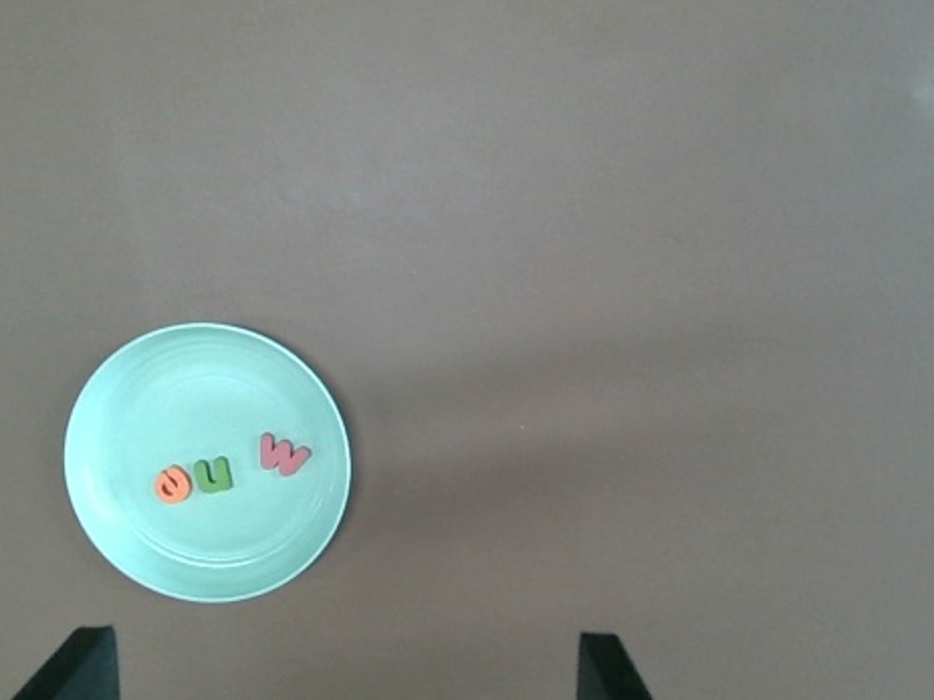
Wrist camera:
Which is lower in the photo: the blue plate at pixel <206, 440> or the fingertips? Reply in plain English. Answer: The fingertips are lower in the photo.
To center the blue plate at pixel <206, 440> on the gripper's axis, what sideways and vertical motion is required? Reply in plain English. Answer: In the tool frame, pointing the fingers straight at the blue plate at pixel <206, 440> calls for a shift of 0.128 m to the left and 0.041 m down.
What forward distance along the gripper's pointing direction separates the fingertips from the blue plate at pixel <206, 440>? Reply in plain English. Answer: The blue plate at pixel <206, 440> lies ahead of the gripper tips, along the gripper axis, by 0.394 m.
